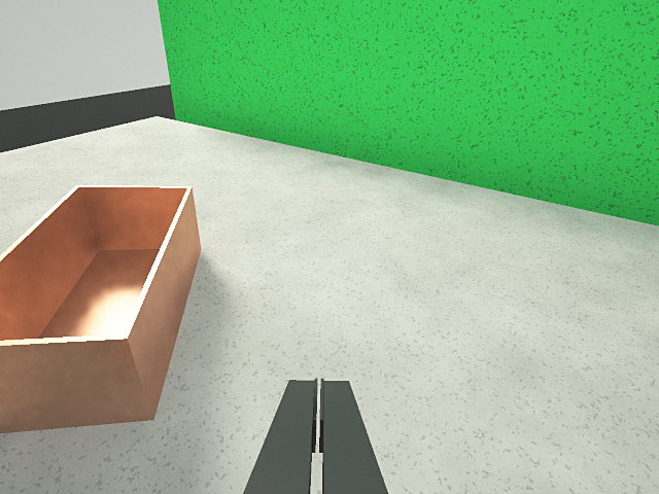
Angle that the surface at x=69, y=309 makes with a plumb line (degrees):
90 degrees
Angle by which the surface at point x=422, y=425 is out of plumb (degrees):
90 degrees
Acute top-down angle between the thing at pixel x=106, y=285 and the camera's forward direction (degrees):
10 degrees
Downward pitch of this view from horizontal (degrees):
33 degrees
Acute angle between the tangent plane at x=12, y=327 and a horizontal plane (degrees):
90 degrees
